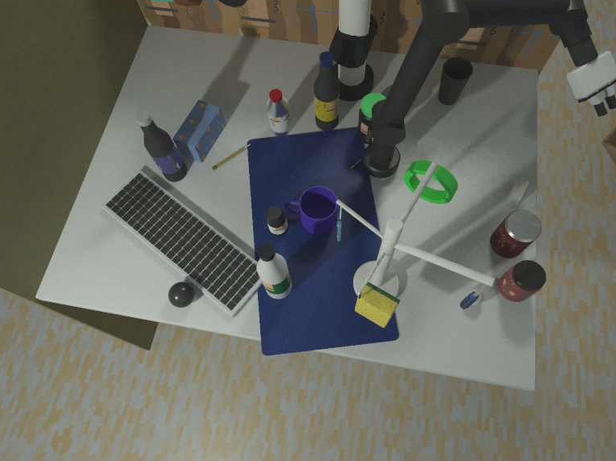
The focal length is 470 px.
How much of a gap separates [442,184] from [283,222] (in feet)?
1.186

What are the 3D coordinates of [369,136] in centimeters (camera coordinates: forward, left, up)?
(115.3, -15.1, 23.1)

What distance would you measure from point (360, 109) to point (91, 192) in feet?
2.275

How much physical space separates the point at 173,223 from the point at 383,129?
53.0 centimetres

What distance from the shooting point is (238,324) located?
1.035m

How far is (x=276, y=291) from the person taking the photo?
0.988 m

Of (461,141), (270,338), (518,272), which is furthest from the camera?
(461,141)

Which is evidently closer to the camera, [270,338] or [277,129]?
[270,338]

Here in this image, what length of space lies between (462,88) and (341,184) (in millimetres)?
383

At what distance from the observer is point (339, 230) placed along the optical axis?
902 mm

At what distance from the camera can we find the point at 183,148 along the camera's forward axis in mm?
1164

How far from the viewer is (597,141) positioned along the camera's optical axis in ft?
6.656

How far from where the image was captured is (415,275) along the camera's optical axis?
1060 millimetres

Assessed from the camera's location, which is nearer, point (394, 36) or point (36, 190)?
point (36, 190)

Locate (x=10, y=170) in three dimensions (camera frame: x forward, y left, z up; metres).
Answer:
(0.944, 0.595, 0.120)

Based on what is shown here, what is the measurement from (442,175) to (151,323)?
4.231ft

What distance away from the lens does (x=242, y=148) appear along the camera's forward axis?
1195 millimetres

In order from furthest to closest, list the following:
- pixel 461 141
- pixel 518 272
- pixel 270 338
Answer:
pixel 461 141, pixel 270 338, pixel 518 272

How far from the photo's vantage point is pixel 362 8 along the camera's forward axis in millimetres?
1003

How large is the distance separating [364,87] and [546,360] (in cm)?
119.5

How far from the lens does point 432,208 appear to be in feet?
3.677

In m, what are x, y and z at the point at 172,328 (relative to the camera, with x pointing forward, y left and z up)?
(1.798, 0.515, -0.372)
